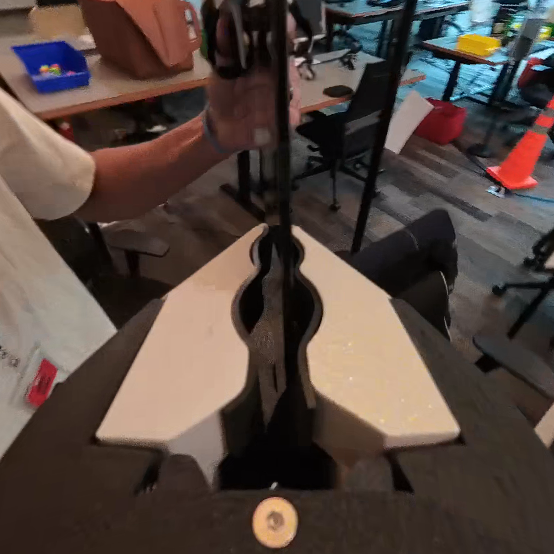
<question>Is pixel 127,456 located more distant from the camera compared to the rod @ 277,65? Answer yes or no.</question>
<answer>no</answer>
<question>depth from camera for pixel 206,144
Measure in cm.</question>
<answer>approximately 42.5 centimeters</answer>
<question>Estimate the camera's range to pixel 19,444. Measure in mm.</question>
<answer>approximately 64 millimeters</answer>
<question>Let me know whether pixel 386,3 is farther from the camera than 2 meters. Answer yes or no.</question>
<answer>yes</answer>
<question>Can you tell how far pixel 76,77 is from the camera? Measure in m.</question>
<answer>approximately 1.433 meters</answer>
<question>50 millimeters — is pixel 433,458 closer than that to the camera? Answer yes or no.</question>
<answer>no</answer>
